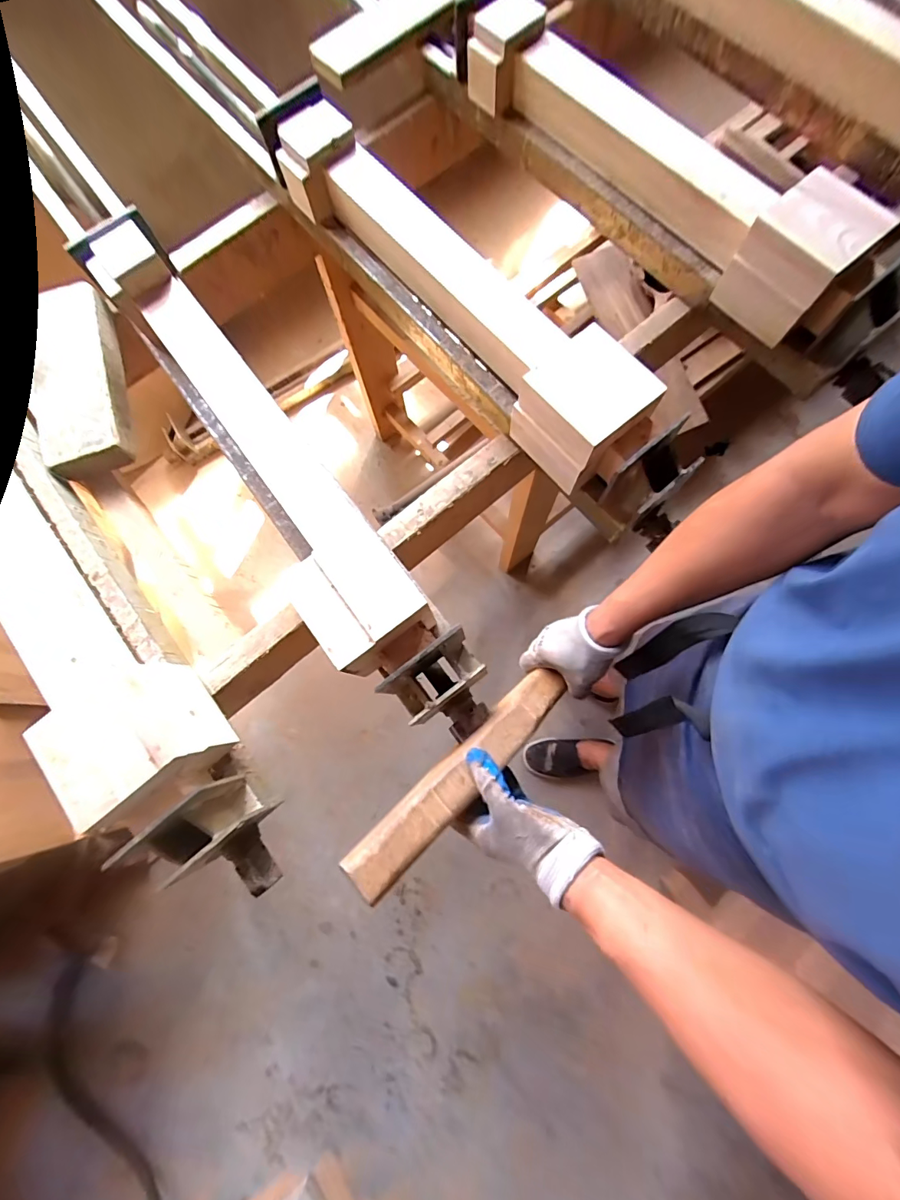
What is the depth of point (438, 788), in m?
0.47
